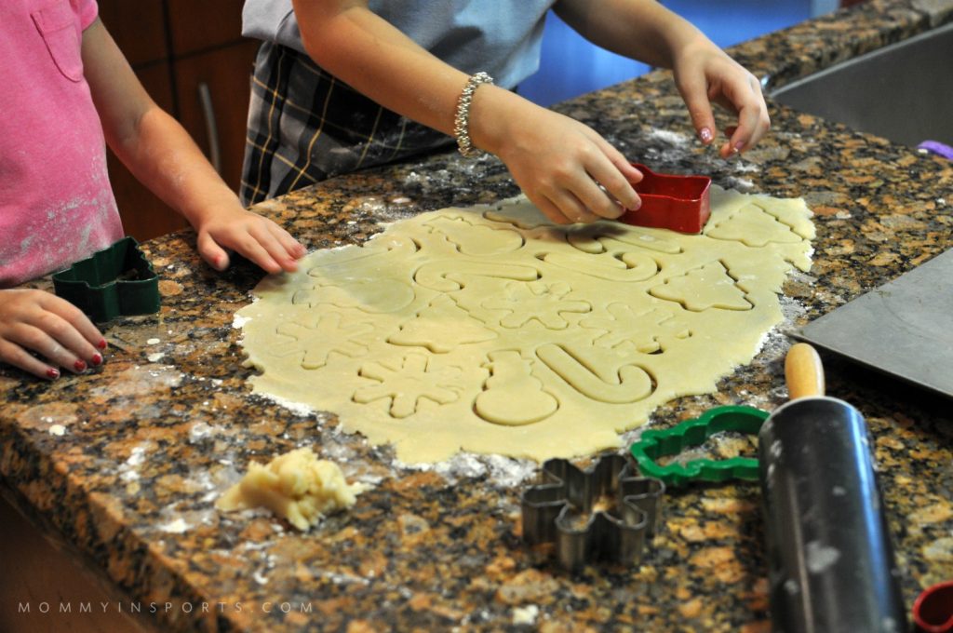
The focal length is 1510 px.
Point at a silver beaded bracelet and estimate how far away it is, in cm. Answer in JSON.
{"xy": [465, 114], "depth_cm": 116.1}
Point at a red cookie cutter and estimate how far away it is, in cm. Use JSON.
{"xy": [671, 201], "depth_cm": 117.9}
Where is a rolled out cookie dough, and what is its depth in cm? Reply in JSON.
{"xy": [524, 326], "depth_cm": 105.0}
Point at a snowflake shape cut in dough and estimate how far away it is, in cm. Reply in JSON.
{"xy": [409, 384], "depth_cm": 98.5}
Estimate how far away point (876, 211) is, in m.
1.229
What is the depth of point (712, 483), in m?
0.910
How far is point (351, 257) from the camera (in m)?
1.146
